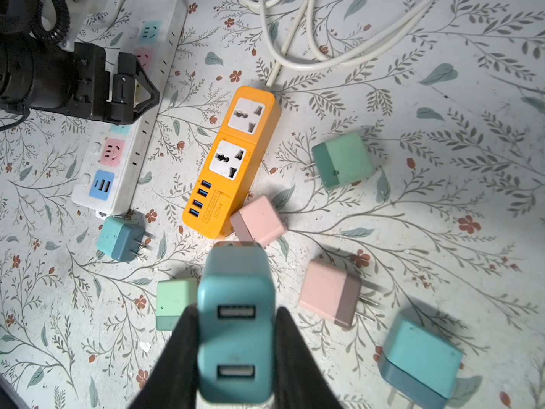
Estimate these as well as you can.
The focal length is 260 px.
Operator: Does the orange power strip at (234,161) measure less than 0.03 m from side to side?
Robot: no
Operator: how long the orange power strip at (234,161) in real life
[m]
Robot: 0.158 m
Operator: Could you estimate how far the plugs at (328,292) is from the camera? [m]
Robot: 0.220 m
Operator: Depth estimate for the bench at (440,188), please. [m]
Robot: 0.231 m
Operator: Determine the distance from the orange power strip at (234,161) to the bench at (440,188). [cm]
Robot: 19.3 cm
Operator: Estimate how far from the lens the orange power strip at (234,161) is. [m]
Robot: 0.274 m
